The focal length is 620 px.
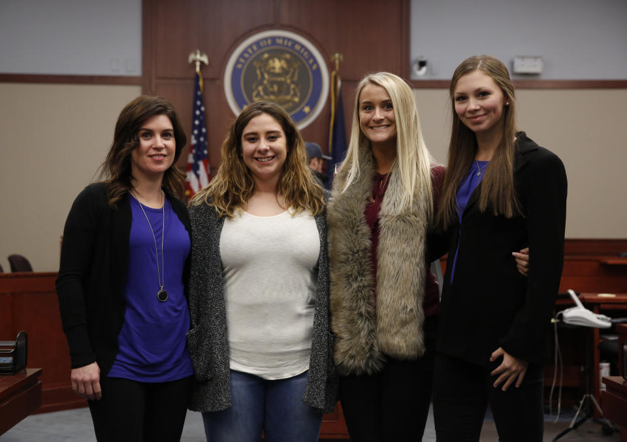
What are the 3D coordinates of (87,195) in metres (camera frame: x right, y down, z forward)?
(-0.67, -0.08, 1.85)

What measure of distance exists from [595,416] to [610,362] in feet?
1.24

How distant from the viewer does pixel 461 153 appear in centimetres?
187

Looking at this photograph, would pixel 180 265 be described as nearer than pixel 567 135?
Yes

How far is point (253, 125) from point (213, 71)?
4.85 meters

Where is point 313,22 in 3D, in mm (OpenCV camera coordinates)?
(3, -2117, 6605)

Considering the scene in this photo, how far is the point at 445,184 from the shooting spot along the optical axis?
6.18 feet

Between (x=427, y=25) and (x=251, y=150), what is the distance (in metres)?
5.21

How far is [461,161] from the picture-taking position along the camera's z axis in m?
1.86

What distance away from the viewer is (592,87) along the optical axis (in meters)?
6.64

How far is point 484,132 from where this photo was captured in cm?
182

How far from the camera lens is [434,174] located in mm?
2014

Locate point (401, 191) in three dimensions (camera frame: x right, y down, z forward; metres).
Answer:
(0.27, -0.09, 1.90)

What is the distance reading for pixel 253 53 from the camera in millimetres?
6574

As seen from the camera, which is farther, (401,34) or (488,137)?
(401,34)

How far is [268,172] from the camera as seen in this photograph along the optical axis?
77.6 inches

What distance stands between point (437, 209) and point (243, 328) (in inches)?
27.4

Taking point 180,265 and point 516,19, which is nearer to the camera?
point 180,265

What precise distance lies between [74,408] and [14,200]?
281 cm

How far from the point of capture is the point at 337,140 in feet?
21.2

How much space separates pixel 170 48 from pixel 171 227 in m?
5.08
